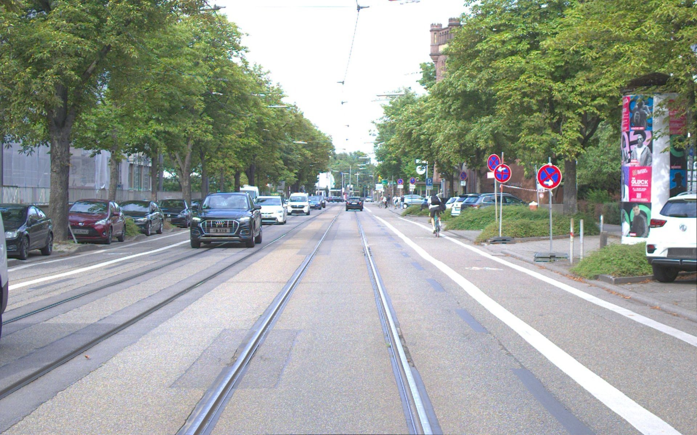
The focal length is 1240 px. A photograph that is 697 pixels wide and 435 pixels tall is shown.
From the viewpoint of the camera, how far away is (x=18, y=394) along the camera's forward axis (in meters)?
9.49

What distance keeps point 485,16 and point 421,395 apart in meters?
36.6

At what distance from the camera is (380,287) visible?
2031 centimetres

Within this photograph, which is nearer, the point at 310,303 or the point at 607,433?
the point at 607,433

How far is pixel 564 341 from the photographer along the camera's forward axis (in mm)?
13334

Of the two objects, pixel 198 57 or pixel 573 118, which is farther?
pixel 198 57

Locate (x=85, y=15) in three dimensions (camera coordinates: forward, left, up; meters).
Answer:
(34.60, 7.26, 5.47)

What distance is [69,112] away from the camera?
37.7 metres

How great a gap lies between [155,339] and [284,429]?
5.17m

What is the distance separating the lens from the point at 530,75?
42412 mm

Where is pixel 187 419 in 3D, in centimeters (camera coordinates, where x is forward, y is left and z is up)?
(838, 107, -138)

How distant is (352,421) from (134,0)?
90.6 feet

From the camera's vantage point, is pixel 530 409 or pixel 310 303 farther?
pixel 310 303

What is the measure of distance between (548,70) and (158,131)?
19.9m

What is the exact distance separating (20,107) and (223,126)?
31.6 meters

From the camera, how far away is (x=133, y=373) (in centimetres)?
1044

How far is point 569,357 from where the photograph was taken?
471 inches

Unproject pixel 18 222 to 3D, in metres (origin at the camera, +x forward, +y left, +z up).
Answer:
(12.43, 3.28, -0.09)

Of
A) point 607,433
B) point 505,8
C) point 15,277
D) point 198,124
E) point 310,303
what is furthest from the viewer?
point 198,124

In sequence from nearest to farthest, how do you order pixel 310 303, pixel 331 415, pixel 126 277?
1. pixel 331 415
2. pixel 310 303
3. pixel 126 277

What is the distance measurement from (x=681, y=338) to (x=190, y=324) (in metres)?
5.57

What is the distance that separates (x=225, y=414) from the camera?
8.42 meters

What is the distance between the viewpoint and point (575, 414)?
881 cm
